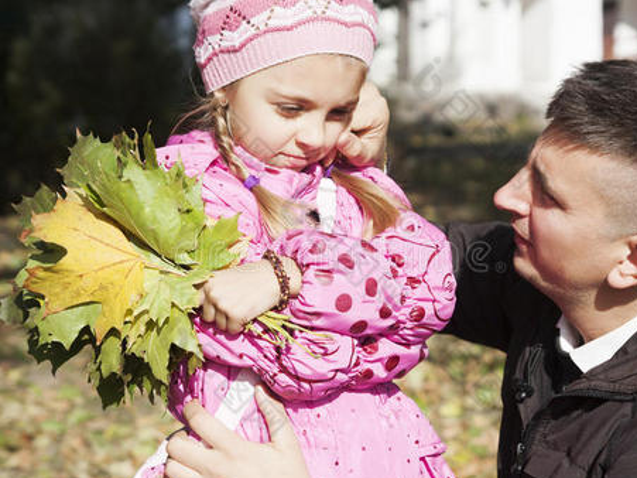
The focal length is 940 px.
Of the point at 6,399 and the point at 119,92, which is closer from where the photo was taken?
the point at 6,399

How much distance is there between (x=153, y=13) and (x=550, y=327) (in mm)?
10941

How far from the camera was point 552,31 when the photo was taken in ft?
87.4

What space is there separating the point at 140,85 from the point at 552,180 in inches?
416

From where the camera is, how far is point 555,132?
2.35m

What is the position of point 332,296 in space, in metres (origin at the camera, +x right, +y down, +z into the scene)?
(0.03, 0.13, 2.09)

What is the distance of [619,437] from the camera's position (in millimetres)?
2146

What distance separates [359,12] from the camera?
237 cm

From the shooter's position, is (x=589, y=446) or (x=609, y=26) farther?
(x=609, y=26)

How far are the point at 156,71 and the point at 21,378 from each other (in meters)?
6.54

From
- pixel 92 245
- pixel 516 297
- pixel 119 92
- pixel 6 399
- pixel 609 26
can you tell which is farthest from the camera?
pixel 609 26

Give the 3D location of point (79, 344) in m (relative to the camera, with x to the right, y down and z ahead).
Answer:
(-0.56, 0.25, 2.21)

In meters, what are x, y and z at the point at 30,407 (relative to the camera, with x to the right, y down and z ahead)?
(-1.90, 1.11, 6.27)

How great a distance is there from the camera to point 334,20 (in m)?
2.31

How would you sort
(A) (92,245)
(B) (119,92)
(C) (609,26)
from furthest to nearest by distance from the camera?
1. (C) (609,26)
2. (B) (119,92)
3. (A) (92,245)

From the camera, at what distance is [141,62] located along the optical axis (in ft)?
40.8

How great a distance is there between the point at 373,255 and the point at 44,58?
11.0 meters

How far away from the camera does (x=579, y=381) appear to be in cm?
223

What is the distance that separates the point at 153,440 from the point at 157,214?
158 inches

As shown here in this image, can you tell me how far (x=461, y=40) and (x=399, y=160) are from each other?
39.4 ft

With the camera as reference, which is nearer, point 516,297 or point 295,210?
point 295,210

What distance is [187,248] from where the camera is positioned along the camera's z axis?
2.11m

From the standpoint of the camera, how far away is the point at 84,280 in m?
2.06
